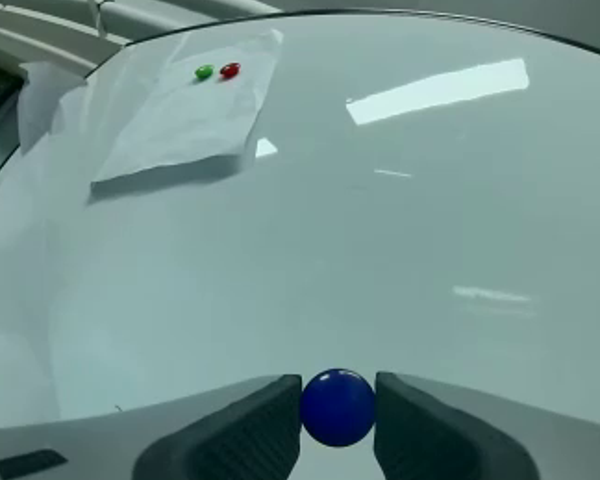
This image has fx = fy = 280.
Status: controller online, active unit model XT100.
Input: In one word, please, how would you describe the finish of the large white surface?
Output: Glossy
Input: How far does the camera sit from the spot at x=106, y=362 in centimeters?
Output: 17.0
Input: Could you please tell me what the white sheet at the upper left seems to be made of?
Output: It looks like paper.
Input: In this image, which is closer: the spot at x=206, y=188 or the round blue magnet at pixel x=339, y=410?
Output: round blue magnet at pixel x=339, y=410
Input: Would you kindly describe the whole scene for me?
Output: A gripper is holding a round blue object in front of a shiny white surface that looks like a whiteboard. A white sheet hangs at the upper left with a small green piece and a small red piece on it. Bright reflections of lights show on the surface.
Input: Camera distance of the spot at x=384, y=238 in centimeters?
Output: 16.4
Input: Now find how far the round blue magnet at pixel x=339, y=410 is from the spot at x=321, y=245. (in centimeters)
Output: 9.9
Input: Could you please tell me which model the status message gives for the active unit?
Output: The active unit's model is XT100.
